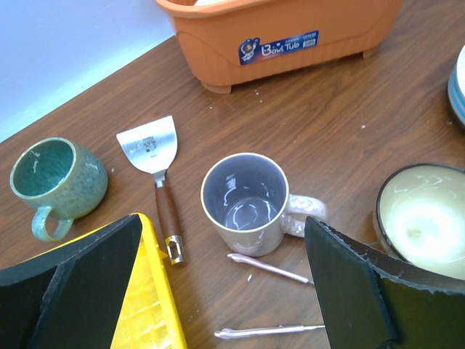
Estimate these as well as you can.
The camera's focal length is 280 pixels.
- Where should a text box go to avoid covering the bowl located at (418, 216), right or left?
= left
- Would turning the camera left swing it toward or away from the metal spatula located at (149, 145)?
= toward
